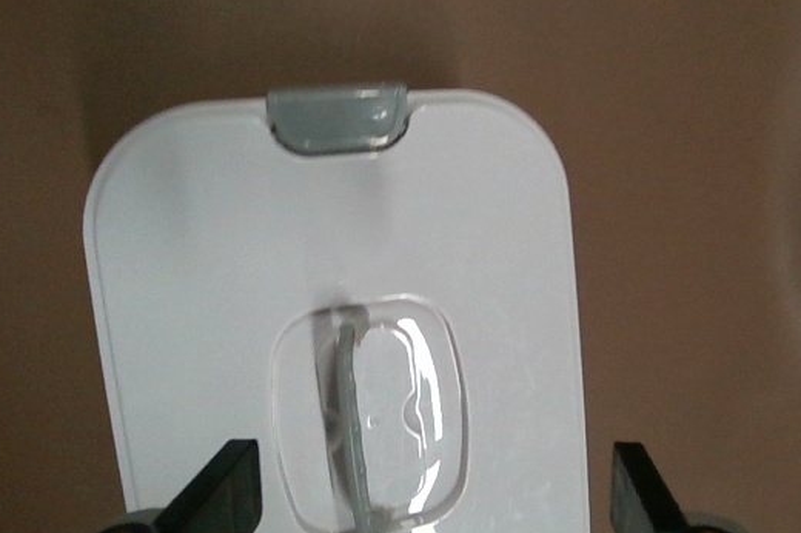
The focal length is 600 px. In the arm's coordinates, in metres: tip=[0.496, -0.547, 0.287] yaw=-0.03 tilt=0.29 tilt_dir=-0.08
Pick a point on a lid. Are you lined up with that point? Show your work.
Lid: pixel (356, 307)
Going straight down, the gripper lands at: (372, 346)
Offset right in the picture ≈ -0.007 m
Offset up in the picture ≈ 0.021 m
Picture right, in the arm's axes = (cos(yaw), sin(yaw)) = (cos(-0.03), sin(-0.03)) = (1.000, -0.030)
Picture up, in the arm's axes = (-sin(yaw), cos(yaw)) = (0.030, 1.000)
Move = offset right * picture right + offset up * picture up = -0.007 * (1.000, -0.030) + 0.021 * (0.030, 1.000) = (-0.006, 0.021) m
Goal = tip + move = (0.496, -0.547) + (-0.006, 0.021) = (0.490, -0.526) m
Distance to move = sqrt((-0.006)^2 + 0.021^2) = 0.022 m
Lined up (within 0.02 m)? 0.022 >= 0.02, so no
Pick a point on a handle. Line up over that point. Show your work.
Handle: pixel (367, 522)
Going straight down, the gripper lands at: (372, 346)
Offset right in the picture ≈ -0.007 m
Offset up in the picture ≈ -0.086 m
Picture right, in the arm's axes = (cos(yaw), sin(yaw)) = (cos(-0.03), sin(-0.03)) = (1.000, -0.030)
Picture up, in the arm's axes = (-sin(yaw), cos(yaw)) = (0.030, 1.000)
Move = offset right * picture right + offset up * picture up = -0.007 * (1.000, -0.030) + (-0.086) * (0.030, 1.000) = (-0.010, -0.086) m
Goal = tip + move = (0.496, -0.547) + (-0.010, -0.086) = (0.486, -0.633) m
Distance to move = sqrt((-0.010)^2 + (-0.086)^2) = 0.087 m
Lined up before moving (within 0.02 m)? 0.087 >= 0.02, so no
